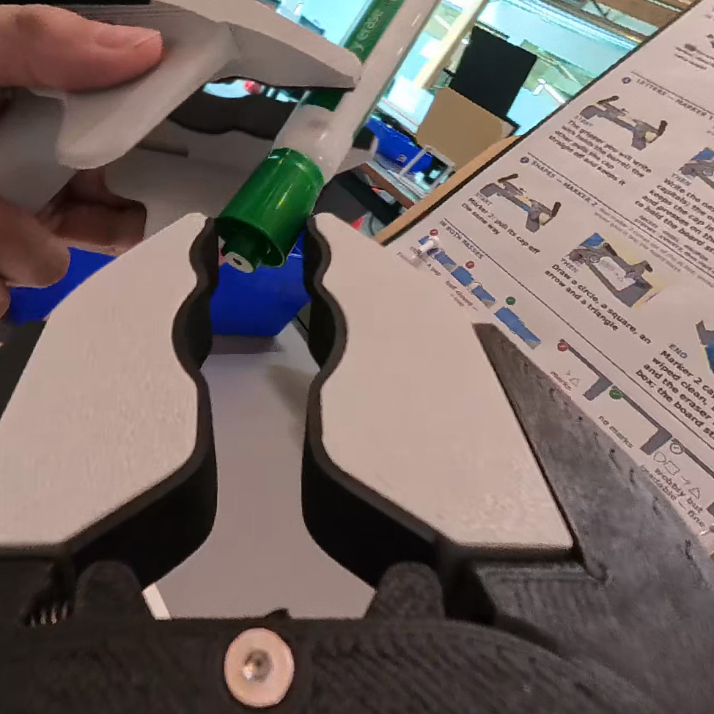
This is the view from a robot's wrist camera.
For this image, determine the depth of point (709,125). Roughly 47 centimetres.
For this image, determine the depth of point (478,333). Roughly 10 centimetres.
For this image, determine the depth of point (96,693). Roughly 5 centimetres.
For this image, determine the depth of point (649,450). Roughly 41 centimetres.
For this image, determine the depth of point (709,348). Roughly 42 centimetres.
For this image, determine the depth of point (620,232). Roughly 46 centimetres.
